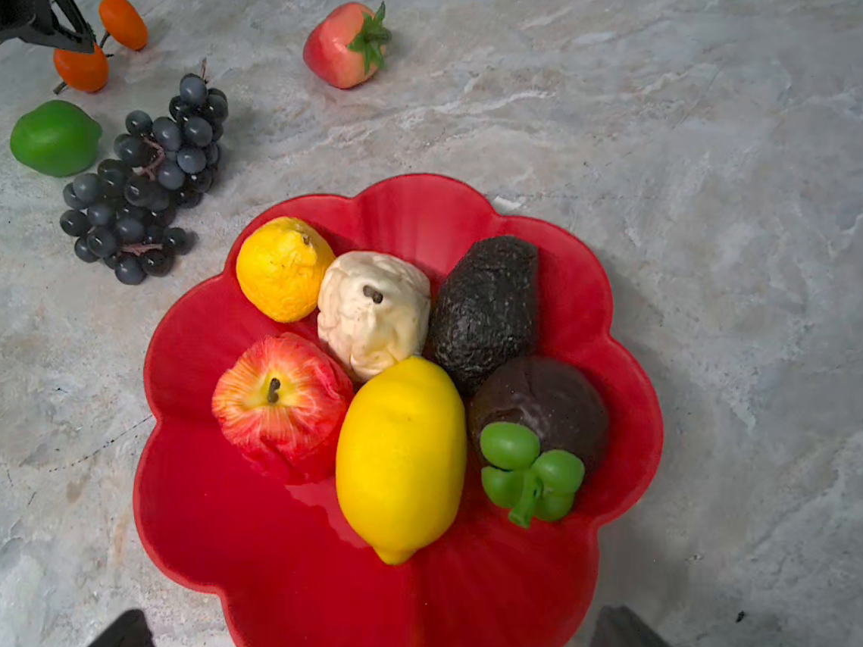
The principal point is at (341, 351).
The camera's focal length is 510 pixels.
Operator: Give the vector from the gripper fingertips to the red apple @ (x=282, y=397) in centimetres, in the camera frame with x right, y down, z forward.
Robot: -3.9, -2.8, 14.8
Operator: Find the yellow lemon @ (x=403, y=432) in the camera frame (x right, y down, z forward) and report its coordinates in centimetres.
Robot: 1.8, 3.6, 22.8
